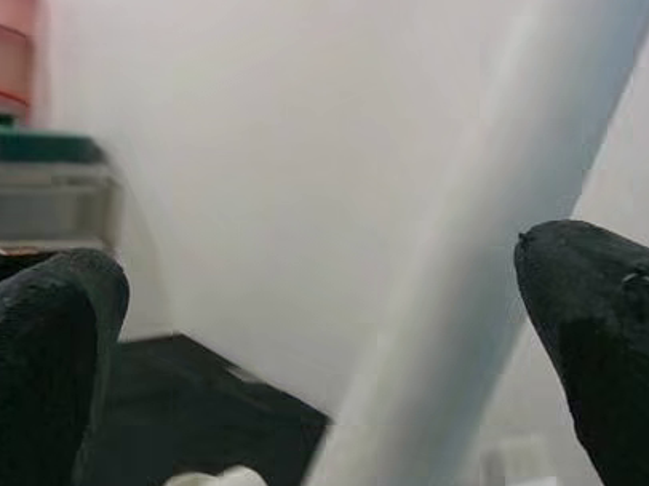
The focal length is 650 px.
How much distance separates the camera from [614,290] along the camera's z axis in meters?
0.08

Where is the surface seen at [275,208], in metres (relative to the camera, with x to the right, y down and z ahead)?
(-0.065, -0.046, 0.866)

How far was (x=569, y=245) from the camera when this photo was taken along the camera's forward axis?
8.9 cm

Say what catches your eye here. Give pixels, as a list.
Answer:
- tube (513, 179)

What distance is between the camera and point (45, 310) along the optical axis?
0.07 metres

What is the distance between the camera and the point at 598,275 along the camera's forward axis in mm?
81

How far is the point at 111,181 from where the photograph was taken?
1110mm

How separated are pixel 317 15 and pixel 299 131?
152mm

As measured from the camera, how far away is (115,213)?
1128mm

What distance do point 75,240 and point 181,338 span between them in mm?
309

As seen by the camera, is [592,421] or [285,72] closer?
[592,421]

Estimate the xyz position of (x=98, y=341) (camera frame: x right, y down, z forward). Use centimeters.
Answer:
(-3.0, 1.3, 8.5)

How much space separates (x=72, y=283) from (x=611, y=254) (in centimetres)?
6.7

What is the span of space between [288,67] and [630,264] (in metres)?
0.81

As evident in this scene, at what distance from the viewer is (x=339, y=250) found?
2.639 ft

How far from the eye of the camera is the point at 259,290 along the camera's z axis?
886 mm

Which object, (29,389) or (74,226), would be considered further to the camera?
(74,226)

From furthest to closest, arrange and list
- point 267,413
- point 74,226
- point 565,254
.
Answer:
point 74,226 > point 267,413 > point 565,254
